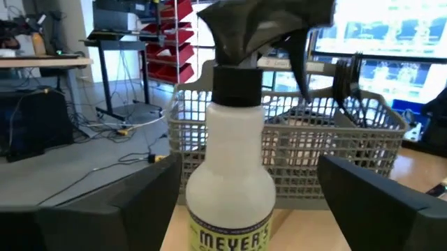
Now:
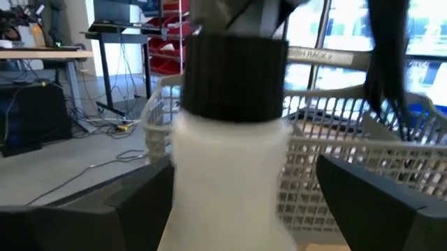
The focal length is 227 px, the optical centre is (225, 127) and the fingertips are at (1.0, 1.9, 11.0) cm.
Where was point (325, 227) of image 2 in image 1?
[305, 195]
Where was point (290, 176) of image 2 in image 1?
[278, 155]
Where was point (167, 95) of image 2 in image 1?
[181, 98]
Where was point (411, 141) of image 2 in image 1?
[366, 127]
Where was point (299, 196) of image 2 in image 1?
[285, 171]
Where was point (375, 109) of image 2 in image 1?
[340, 105]
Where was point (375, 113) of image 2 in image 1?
[342, 109]
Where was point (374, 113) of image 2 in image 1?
[342, 109]
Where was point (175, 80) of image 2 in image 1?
[188, 87]
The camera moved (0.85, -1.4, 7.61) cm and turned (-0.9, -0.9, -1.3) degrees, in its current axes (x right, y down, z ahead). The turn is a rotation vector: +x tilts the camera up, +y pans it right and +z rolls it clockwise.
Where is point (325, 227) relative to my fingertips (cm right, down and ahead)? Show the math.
In image 1: (305, 195)
Lens distortion: small
With the camera's turn undone = (305, 195) rotated by (0.9, 0.9, 1.3) degrees = (307, 193)
Parallax in y = 193 - 227 = -34 px
Pixels from centre = 193 - 127 = 66 px
Depth = (focal length · move down - pixels from centre · move ahead) / parallax = (227 · (-1.4) - 66 · 7.61) / (-34) = (-317.8 - 502.26) / (-34) = -820.06 / (-34) = 24.1 cm
Right of the camera ≈ 10.7 cm
Down from the camera ≈ 10.8 cm
From the fingertips = (right, down, depth) - fingertips = (10.7, 10.8, 24.1) - (1.0, 1.9, 11.0) = (9.7, 8.9, 13.1) cm
Would closing now pinch that exact spot? no
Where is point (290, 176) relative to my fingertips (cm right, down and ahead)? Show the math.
In image 1: (278, 155)
Lens distortion: small
With the camera's turn undone = (278, 155) rotated by (0.9, 0.9, 1.3) degrees = (281, 153)
Parallax in y = 153 - 176 = -23 px
Pixels from centre = 153 - 127 = 26 px
Depth = (focal length · move down - pixels from centre · move ahead) / parallax = (227 · (-1.4) - 26 · 7.61) / (-23) = (-317.8 - 197.86) / (-23) = -515.66 / (-23) = 22.4 cm
Right of the camera = (x - centre x) · depth / focal length = (290 - 225) · 22.4 / 227 = 6.4 cm
Down from the camera = (y - centre y) · depth / focal length = (176 - 127) · 22.4 / 227 = 4.8 cm
From the fingertips = (right, down, depth) - fingertips = (6.4, 4.8, 22.4) - (1.0, 1.9, 11.0) = (5.4, 2.9, 11.4) cm
Would closing now pinch that exact spot? no
